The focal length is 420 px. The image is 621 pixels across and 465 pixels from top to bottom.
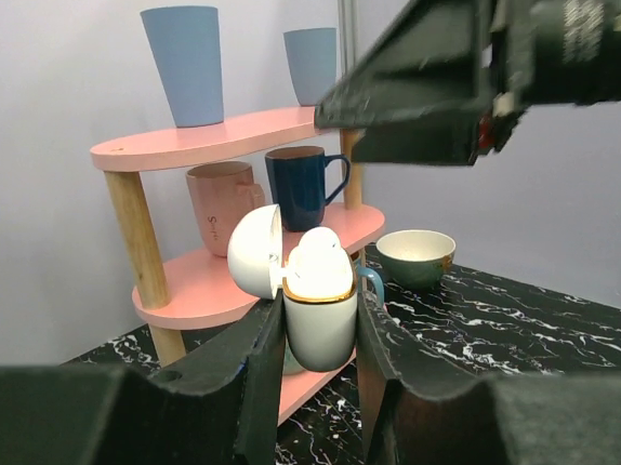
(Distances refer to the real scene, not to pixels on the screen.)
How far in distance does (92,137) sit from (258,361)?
2.233 feet

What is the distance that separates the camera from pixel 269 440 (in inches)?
3.68

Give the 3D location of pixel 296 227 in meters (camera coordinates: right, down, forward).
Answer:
(-0.019, -0.007, 0.615)

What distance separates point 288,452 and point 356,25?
89.0cm

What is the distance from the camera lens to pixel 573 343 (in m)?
0.624

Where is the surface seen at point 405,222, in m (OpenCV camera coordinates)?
(0.235, -0.025, 1.040)

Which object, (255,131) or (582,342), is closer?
(255,131)

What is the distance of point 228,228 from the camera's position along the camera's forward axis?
52.8 centimetres

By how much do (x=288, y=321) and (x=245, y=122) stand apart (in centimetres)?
42.6

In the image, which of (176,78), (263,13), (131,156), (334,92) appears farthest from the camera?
(263,13)

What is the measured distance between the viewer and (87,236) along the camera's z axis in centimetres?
68.2

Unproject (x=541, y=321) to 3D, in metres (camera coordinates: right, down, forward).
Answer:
(0.385, 0.149, 0.681)

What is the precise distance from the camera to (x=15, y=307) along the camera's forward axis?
24.94 inches

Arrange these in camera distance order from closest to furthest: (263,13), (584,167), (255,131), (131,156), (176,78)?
(131,156)
(255,131)
(176,78)
(584,167)
(263,13)

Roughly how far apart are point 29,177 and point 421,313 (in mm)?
647

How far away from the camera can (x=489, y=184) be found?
0.862 meters

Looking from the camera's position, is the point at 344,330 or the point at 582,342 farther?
the point at 582,342

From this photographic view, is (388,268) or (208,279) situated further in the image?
(388,268)

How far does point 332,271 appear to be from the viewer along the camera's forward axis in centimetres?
12.0

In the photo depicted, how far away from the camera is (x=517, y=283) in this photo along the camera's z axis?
0.802m

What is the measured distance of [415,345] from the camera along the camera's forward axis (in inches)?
3.63

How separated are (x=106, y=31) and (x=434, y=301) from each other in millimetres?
694

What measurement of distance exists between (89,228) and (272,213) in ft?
2.113
